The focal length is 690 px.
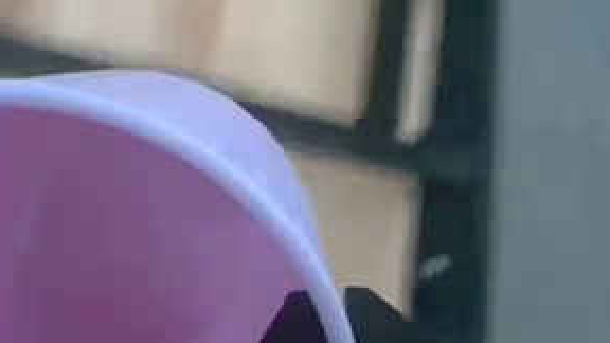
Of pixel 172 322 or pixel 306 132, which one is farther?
pixel 306 132

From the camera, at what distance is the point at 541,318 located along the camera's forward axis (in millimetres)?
1654

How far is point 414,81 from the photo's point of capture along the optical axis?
0.431m

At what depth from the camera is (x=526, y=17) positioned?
179.3 centimetres

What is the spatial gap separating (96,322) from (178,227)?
0.028m

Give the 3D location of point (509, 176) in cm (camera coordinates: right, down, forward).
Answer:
(48.3, 1.4, 167.8)

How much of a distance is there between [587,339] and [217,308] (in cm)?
176.1

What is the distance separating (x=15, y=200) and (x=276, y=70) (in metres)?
0.281

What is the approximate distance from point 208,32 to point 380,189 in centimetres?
17.5

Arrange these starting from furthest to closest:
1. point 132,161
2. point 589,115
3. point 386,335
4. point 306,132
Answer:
point 589,115 > point 306,132 > point 132,161 > point 386,335

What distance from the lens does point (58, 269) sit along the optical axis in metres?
0.146

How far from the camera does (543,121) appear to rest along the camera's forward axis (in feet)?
5.780

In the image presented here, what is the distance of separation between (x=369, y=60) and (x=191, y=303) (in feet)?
1.012

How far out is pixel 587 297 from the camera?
5.706 ft

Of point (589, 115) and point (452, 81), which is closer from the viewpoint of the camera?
point (452, 81)

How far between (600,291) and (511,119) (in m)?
0.490

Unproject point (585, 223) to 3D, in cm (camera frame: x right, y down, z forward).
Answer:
(70.1, 13.2, 177.6)

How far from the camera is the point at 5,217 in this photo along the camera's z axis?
13.5 centimetres

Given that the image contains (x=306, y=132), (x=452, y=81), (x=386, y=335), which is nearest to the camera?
(x=386, y=335)

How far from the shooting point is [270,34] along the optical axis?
40.7 centimetres

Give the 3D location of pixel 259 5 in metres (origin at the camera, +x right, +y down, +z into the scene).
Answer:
(-0.028, -0.097, 0.407)

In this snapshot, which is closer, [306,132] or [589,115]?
[306,132]

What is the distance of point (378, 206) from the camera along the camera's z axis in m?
0.264
